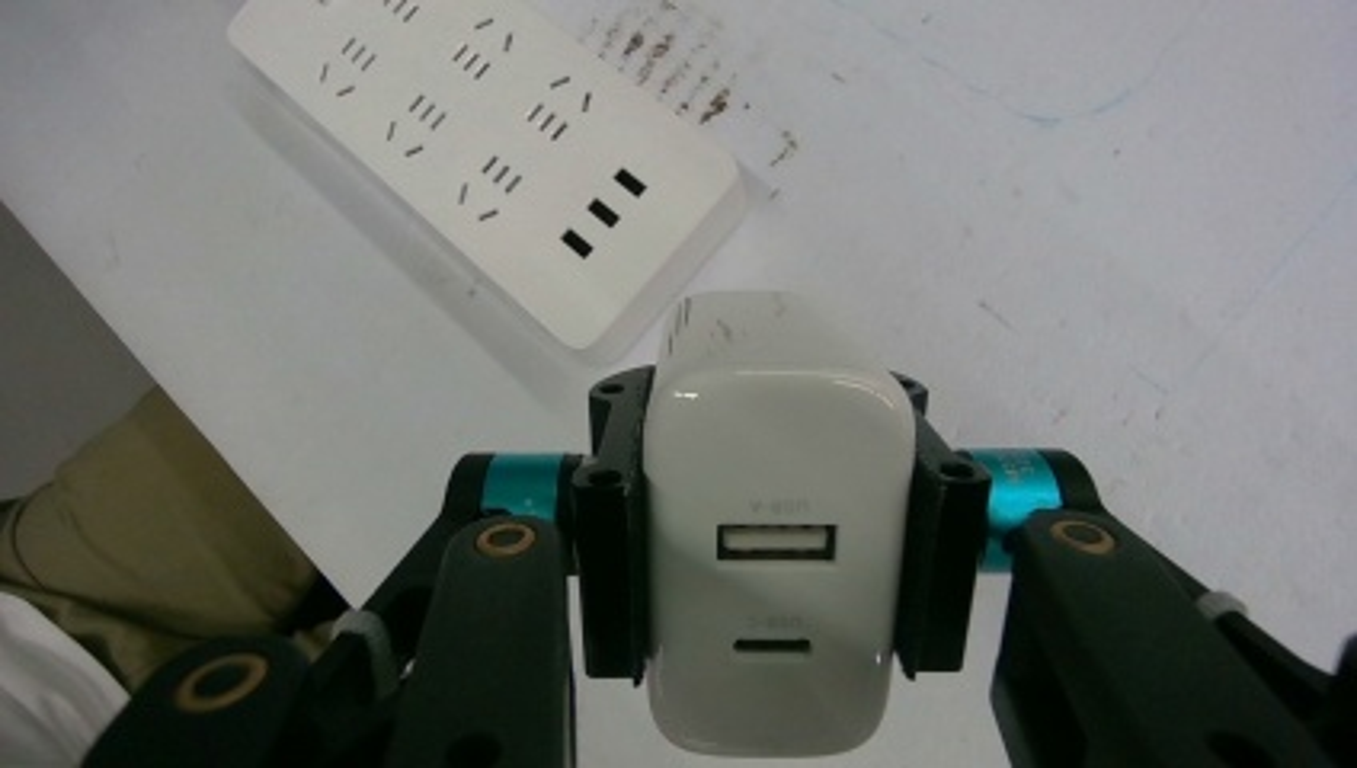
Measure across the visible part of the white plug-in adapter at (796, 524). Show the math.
True size: about 2.9 cm
Opposite edges: (651, 524), (904, 524)
Size in pixels = 904 - 651 = 253 px
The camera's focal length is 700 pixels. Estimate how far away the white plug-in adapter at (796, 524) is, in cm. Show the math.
Distance = focal length * true size / size in pixels = 700 * 2.9 / 253 = 8.0 cm
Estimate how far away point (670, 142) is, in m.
0.239
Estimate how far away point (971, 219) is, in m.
0.245
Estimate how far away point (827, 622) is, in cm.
8.3
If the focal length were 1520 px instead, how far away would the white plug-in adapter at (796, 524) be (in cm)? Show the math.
Distance = focal length * true size / size in pixels = 1520 * 2.9 / 253 = 17.4 cm
